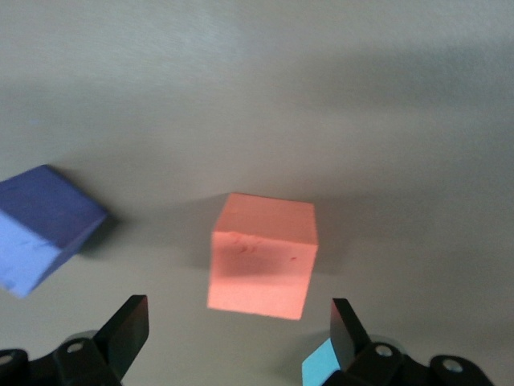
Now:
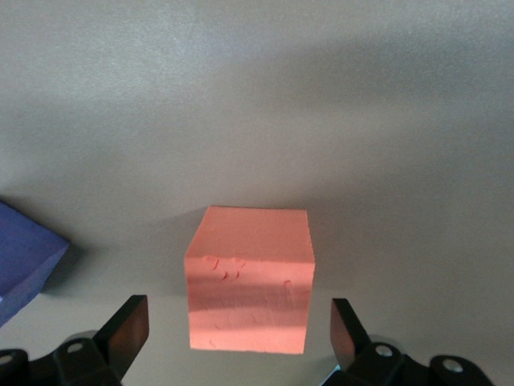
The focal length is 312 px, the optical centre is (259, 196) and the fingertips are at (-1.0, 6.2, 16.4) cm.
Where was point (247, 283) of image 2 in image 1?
[261, 257]
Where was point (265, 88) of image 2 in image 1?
[290, 88]
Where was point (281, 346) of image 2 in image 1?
[282, 311]
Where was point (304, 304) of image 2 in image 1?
[305, 278]
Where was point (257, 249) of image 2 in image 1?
[272, 230]
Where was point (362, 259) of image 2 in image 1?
[357, 249]
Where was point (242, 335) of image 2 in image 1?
[251, 300]
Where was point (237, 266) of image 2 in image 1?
[254, 242]
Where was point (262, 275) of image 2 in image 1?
[274, 251]
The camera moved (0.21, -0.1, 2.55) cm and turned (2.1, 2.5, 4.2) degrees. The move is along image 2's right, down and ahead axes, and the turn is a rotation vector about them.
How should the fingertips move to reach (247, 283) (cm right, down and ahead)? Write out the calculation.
Match in image 1: (261, 257)
Lens distortion: small
Corrected for the turn = (261, 257) rotated by (-2.1, -2.5, -4.2) degrees = (252, 269)
Shift in y = 269 − 283 = -14 px
Pixels from centre = 269 − 196 = 73 px
Depth = (focal length × move down − pixels from centre × move ahead) ÷ shift = (312 × (-0.1) − 73 × 2.55) ÷ (-14) = (-31.2 − 186.15) ÷ (-14) = -217.35 ÷ (-14) = 15.5 cm
Right of the camera = (x − centre x) × depth ÷ focal length = (247 − 259) × 15.5 ÷ 312 = -0.6 cm
Down from the camera = (y − centre y) × depth ÷ focal length = (283 − 196) × 15.5 ÷ 312 = 4.3 cm
From the fingertips = (right, down, depth) − fingertips = (-0.6, 4.3, 15.5) − (-1.0, 6.2, 16.4) = (0.4, -1.9, -0.9) cm
Between the fingers? no
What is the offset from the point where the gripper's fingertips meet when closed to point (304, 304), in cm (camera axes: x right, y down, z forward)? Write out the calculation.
Match in image 1: (305, 278)
Lens distortion: small
Corrected for the turn = (305, 278) rotated by (-2.1, -2.5, -4.2) degrees = (298, 287)
Shift in y = 287 − 304 = -17 px
Pixels from centre = 287 − 196 = 91 px
Depth = (focal length × move down − pixels from centre × move ahead) ÷ shift = (312 × (-0.1) − 91 × 2.55) ÷ (-17) = (-31.2 − 232.05) ÷ (-17) = -263.25 ÷ (-17) = 15.5 cm
Right of the camera = (x − centre x) × depth ÷ focal length = (304 − 259) × 15.5 ÷ 312 = 2.2 cm
Down from the camera = (y − centre y) × depth ÷ focal length = (304 − 196) × 15.5 ÷ 312 = 5.4 cm
From the fingertips = (right, down, depth) − fingertips = (2.2, 5.4, 15.5) − (-1.0, 6.2, 16.4) = (3.2, -0.8, -0.9) cm
Between the fingers? maybe
